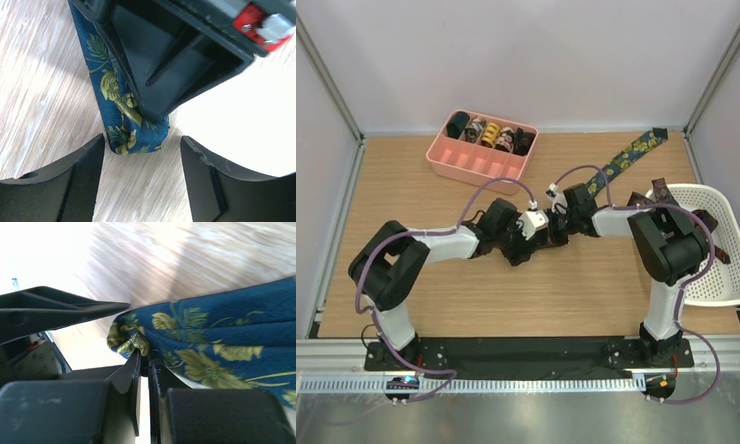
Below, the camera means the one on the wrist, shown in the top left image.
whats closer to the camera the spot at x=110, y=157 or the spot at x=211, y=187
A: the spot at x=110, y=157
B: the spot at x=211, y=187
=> B: the spot at x=211, y=187
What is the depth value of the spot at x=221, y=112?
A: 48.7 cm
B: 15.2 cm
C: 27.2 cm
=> B: 15.2 cm
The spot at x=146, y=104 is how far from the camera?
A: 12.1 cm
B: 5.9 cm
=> A: 12.1 cm
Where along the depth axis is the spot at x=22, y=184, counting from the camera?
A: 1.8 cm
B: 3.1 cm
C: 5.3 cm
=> C: 5.3 cm
